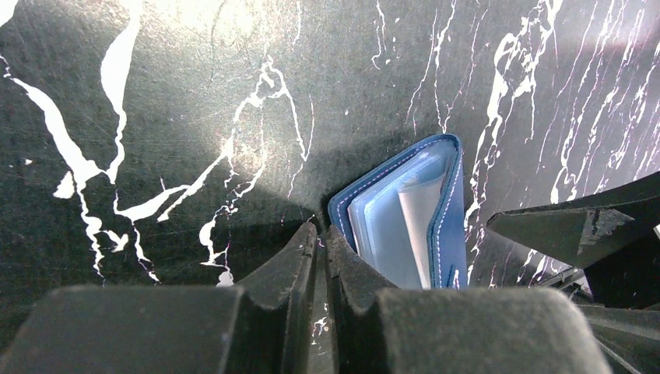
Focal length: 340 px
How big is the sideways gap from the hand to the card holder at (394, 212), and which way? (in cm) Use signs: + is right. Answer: 3.7
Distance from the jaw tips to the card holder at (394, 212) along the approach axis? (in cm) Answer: 1.4
